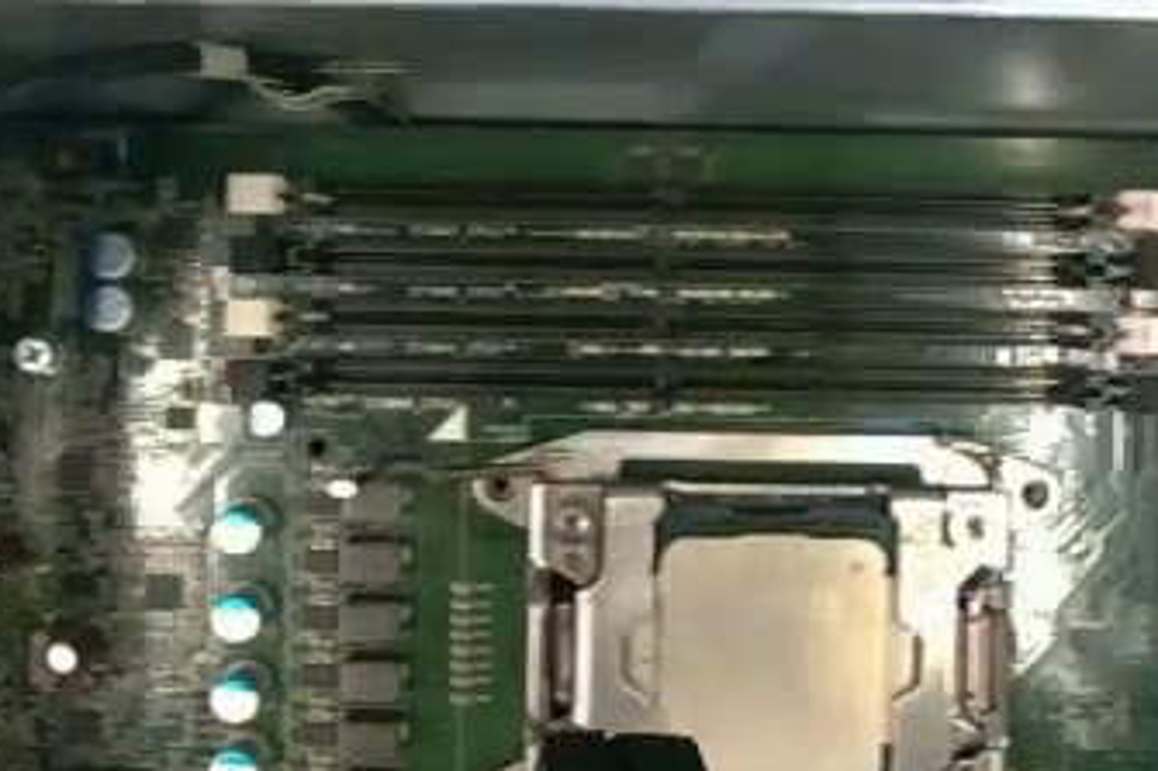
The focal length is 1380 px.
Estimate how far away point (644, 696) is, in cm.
23.5
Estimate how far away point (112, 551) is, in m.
0.243
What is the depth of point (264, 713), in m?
0.243
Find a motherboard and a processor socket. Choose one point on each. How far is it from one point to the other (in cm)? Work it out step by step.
Motherboard: pixel (1066, 516), depth ≈ 24.3 cm
Processor socket: pixel (776, 596), depth ≈ 23.5 cm
Difference across the image ≈ 5.5 cm
Depth difference = 24.3 - 23.5 = 0.8 cm
Total distance = sqrt(difference across the image^2 + depth difference^2) = sqrt(5.5^2 + 0.8^2) = 5.6 cm
